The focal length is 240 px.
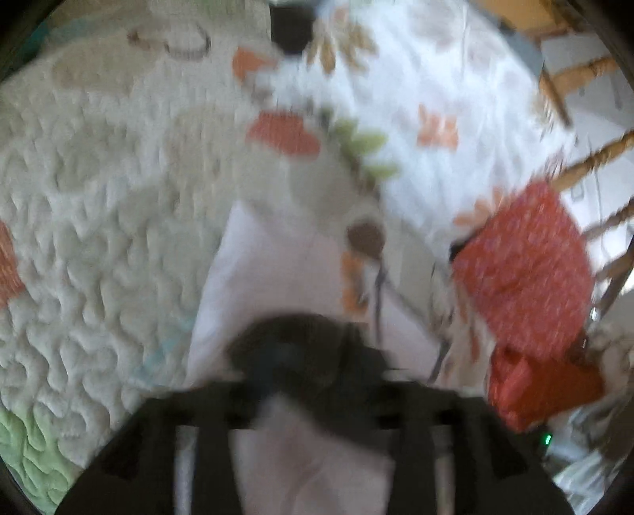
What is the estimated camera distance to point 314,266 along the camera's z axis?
212 millimetres

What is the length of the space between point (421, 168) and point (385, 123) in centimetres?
7.6

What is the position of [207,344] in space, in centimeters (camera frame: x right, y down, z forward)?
(-6.4, 4.8, 13.1)

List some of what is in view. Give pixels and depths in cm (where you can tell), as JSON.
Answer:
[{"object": "red flowered fabric", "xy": [527, 269]}, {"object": "pale pink garment", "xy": [274, 269], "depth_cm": 18.4}]

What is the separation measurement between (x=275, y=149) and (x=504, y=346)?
33.67 inches

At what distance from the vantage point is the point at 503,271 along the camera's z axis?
45.3 centimetres

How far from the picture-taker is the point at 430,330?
0.306m

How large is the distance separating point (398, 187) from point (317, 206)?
14.0cm

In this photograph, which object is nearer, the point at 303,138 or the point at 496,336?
the point at 303,138

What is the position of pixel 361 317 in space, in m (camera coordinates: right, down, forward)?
(0.046, 0.051, 0.227)

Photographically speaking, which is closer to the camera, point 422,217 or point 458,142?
point 458,142

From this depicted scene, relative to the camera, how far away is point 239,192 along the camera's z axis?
0.589ft

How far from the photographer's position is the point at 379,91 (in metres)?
0.240

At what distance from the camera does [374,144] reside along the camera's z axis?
0.274 m

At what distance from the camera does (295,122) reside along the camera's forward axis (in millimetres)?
248

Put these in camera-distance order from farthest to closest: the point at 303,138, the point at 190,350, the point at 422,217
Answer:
1. the point at 422,217
2. the point at 303,138
3. the point at 190,350

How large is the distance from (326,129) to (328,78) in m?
0.072

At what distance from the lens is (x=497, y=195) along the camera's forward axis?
0.960ft
